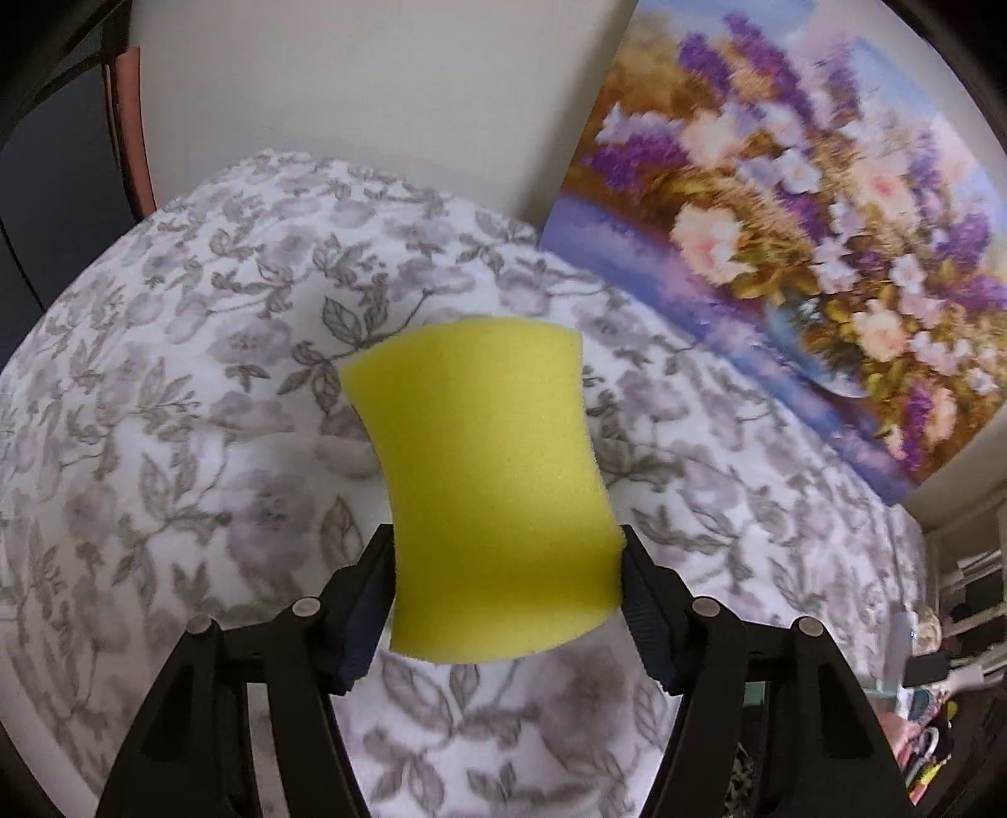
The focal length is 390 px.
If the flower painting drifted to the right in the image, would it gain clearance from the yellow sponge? yes
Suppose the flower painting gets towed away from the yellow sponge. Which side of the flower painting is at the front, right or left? right
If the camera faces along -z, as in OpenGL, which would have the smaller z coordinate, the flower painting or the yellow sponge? the flower painting
